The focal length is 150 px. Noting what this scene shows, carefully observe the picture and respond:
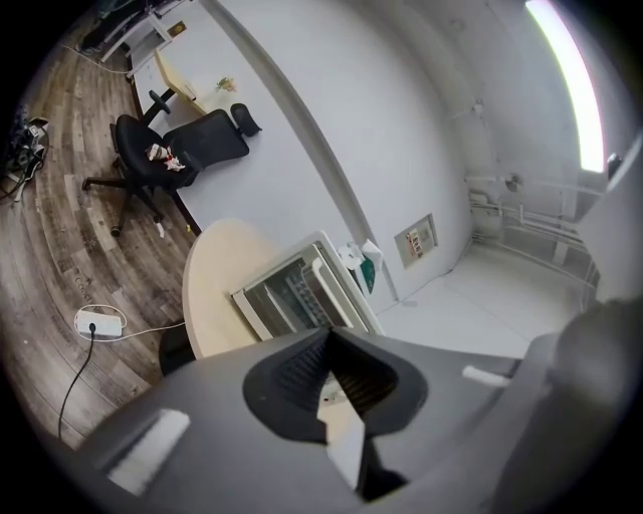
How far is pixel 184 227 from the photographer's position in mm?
1073

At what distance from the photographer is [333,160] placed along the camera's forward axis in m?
1.17

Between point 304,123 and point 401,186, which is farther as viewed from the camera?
point 401,186

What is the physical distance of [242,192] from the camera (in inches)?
45.80

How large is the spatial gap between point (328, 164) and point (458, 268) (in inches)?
82.05

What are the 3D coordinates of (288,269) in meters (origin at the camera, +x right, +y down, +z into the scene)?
(-0.075, 0.028, 0.315)

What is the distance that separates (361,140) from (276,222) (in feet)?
3.36

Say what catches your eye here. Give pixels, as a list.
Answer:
- open oven (300,296)

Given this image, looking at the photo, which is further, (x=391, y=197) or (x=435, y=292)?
(x=435, y=292)

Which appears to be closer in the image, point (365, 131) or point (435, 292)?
point (365, 131)

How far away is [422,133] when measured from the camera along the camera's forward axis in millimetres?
1111

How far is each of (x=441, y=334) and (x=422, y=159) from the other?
177.8 centimetres

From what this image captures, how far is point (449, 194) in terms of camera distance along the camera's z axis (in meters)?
1.39

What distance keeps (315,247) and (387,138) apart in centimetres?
143.2

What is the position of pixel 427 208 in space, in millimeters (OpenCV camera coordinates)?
(1100, -515, 1395)

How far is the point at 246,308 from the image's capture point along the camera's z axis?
1.022ft

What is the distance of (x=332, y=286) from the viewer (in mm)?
265

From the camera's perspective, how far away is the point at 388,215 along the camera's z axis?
133.9 cm
